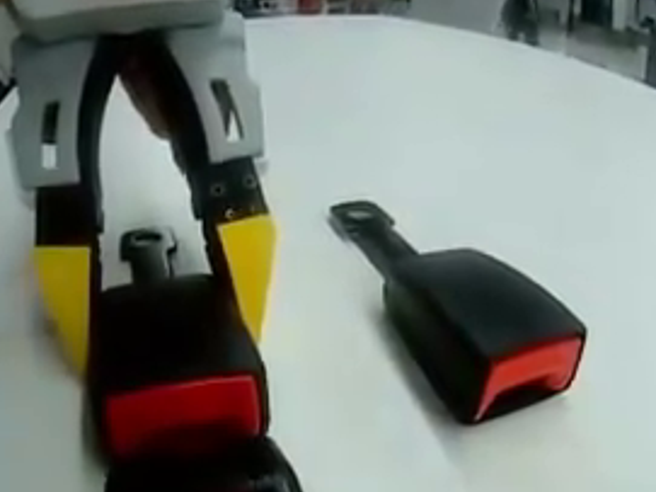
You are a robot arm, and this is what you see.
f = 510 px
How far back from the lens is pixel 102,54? Roughly 17.2 cm from the viewpoint.
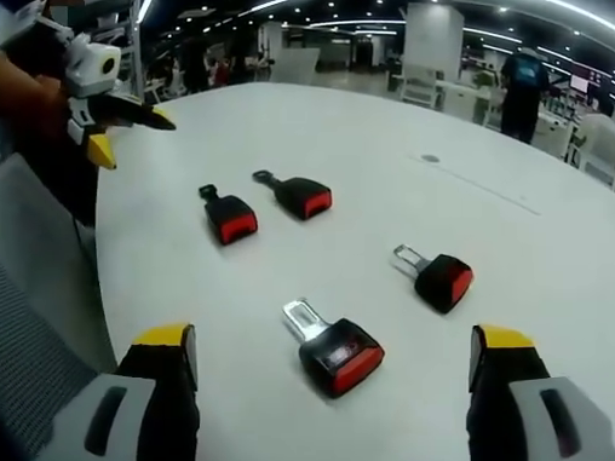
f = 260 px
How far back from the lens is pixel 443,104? Roughly 239.6 cm from the viewpoint.
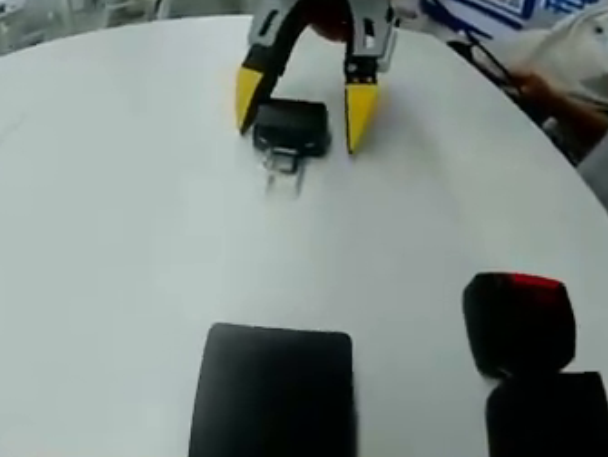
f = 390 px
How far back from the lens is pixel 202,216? Roughly 21.3 cm from the viewpoint.
